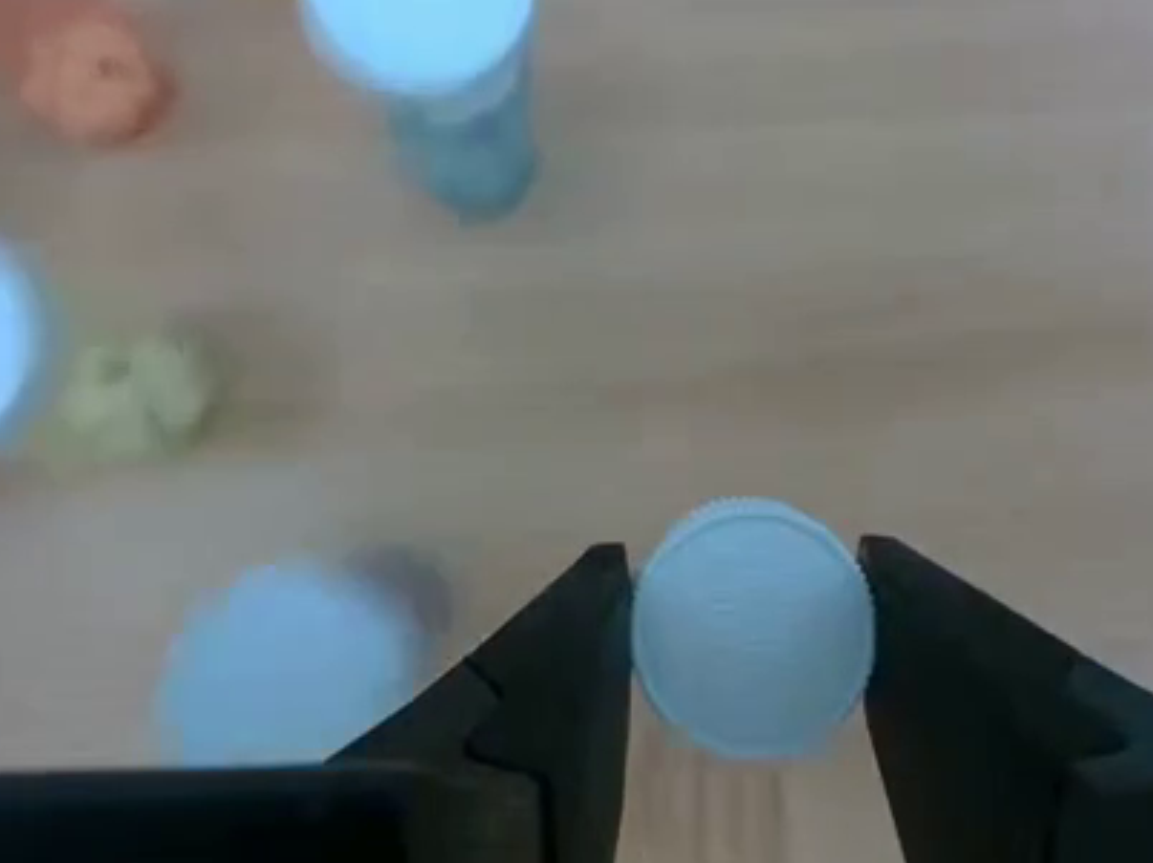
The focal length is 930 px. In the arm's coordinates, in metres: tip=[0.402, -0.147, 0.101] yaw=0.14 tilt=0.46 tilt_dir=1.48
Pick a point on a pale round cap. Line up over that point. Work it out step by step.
Pale round cap: pixel (752, 597)
Spot straight below the gripper: (736, 587)
Offset right in the picture ≈ -0.001 m
Offset up in the picture ≈ 0.000 m
Picture right, in the arm's axes = (cos(yaw), sin(yaw)) = (cos(0.14), sin(0.14)) = (0.990, 0.140)
Picture up, in the arm's axes = (-sin(yaw), cos(yaw)) = (-0.140, 0.990)
Move = offset right * picture right + offset up * picture up = -0.001 * (0.990, 0.140) + 0.000 * (-0.140, 0.990) = (-0.001, 0.000) m
New position = tip + move = (0.402, -0.147) + (-0.001, 0.000) = (0.401, -0.147) m
Length of the move = sqrt((-0.001)^2 + 0.000^2) = 0.001 m
Already lined up (within 0.02 m)? 0.001 < 0.02, so yes
